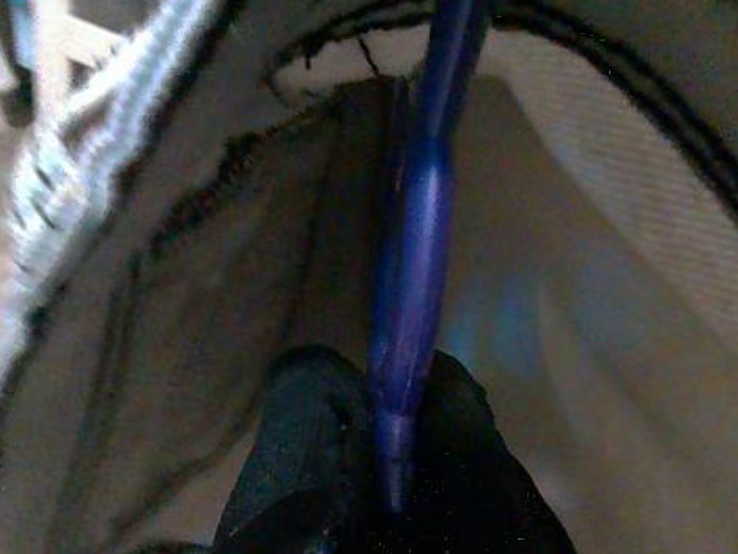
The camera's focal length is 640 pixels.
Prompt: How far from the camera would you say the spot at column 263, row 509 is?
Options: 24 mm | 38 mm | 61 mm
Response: 61 mm

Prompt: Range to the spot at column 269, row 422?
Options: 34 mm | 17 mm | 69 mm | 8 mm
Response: 69 mm

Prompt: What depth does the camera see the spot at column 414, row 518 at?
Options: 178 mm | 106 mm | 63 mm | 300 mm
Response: 63 mm

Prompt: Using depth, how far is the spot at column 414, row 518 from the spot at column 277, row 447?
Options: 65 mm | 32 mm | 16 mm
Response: 16 mm

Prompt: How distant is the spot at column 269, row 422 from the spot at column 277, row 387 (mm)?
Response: 5 mm

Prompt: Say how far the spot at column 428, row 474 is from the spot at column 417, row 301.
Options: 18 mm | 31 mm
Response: 18 mm

